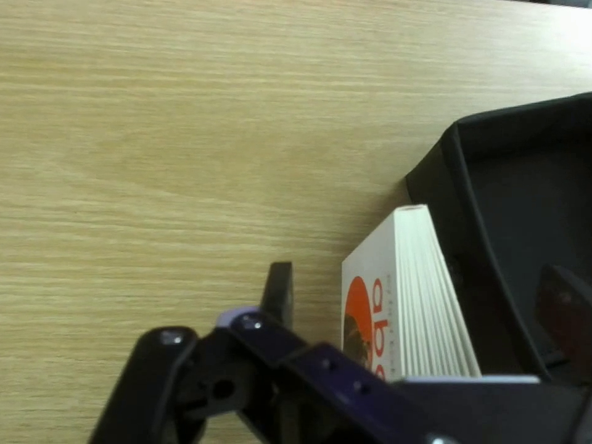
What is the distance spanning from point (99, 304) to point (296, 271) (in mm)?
103

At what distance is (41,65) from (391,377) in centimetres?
26.4

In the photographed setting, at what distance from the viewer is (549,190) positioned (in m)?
0.278

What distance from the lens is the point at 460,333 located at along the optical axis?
14.7cm

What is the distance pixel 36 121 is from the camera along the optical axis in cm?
26.7

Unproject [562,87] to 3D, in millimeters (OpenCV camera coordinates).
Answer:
(193, -98, 313)

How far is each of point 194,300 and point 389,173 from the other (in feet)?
0.450

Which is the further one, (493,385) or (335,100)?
(335,100)

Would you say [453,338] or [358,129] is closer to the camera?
[453,338]

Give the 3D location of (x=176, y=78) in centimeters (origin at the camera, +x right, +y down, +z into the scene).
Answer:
(-7.2, -8.8, 28.4)

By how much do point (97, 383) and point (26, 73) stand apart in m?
0.180

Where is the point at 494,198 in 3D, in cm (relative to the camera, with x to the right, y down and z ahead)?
(12.4, -1.5, 27.2)

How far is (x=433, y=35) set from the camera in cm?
31.5

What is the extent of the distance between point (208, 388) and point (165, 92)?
0.213 m

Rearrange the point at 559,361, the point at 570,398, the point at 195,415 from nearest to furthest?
1. the point at 570,398
2. the point at 195,415
3. the point at 559,361

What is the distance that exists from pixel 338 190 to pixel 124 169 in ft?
0.400

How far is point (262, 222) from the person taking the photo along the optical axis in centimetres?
26.2

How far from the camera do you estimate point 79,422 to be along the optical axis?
22.4 centimetres

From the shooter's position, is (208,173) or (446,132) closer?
(446,132)

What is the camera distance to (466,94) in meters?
0.303

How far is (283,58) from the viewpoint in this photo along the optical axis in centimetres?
29.6

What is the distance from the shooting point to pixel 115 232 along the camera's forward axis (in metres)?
0.252

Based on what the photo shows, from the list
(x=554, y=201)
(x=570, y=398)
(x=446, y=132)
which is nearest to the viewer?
(x=570, y=398)
